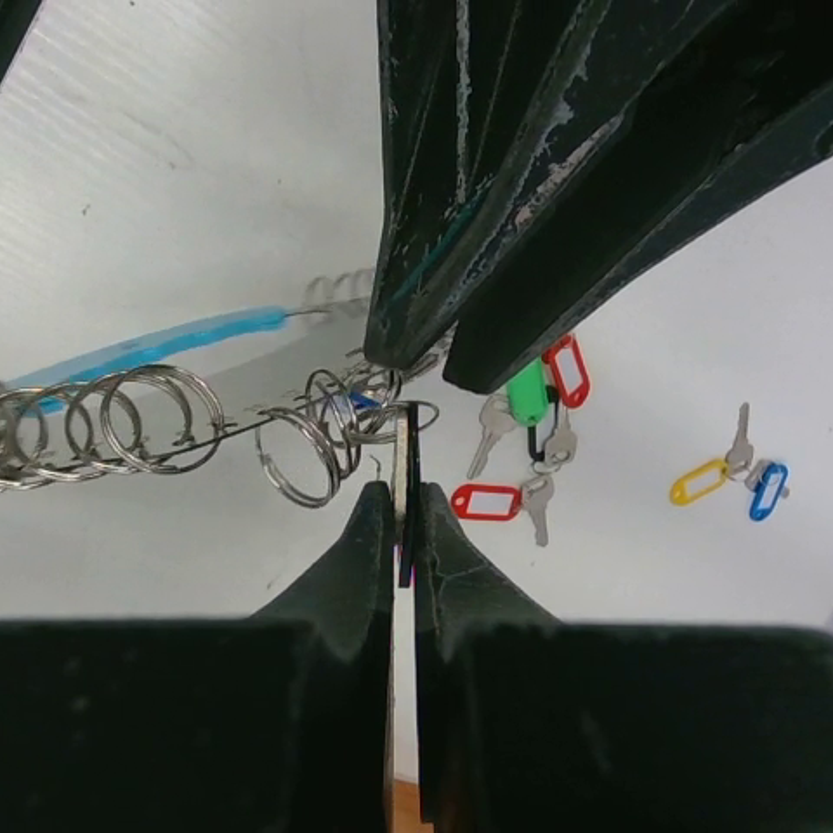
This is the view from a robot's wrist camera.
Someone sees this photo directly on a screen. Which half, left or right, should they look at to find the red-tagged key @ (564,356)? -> right
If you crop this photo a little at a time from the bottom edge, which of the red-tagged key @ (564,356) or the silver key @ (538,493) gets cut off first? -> the silver key
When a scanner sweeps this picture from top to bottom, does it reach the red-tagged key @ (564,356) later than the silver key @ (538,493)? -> no
